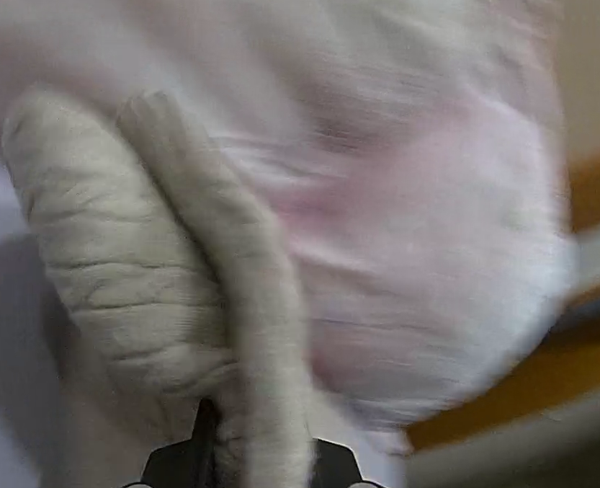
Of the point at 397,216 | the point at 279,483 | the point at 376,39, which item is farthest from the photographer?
the point at 397,216

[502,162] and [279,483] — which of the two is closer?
[279,483]

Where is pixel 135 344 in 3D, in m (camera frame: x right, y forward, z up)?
(-0.037, 0.092, -0.022)

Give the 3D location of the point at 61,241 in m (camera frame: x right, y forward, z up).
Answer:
(-0.054, 0.091, 0.002)

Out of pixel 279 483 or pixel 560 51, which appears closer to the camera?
pixel 279 483

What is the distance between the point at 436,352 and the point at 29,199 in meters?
0.394

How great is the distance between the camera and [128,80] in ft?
0.573

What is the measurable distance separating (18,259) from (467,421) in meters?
1.806

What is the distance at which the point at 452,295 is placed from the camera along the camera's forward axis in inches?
15.17

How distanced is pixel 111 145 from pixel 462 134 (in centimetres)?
33.2

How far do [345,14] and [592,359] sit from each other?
172.6 cm

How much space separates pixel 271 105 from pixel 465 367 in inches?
12.99

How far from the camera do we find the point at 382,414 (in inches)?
17.28

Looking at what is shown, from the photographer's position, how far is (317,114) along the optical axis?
0.855 feet

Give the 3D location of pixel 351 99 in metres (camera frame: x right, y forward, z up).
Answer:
(0.033, 0.266, 0.090)

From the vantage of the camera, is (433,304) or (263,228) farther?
(433,304)

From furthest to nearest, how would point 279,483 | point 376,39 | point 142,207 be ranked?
point 376,39
point 142,207
point 279,483

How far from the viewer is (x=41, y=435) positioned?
0.136 m

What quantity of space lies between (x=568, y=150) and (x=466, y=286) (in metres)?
0.292

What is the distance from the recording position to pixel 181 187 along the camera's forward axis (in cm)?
9.9

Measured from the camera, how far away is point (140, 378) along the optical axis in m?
0.095

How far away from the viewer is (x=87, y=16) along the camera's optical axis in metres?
0.147

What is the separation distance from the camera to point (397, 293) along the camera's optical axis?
0.371m
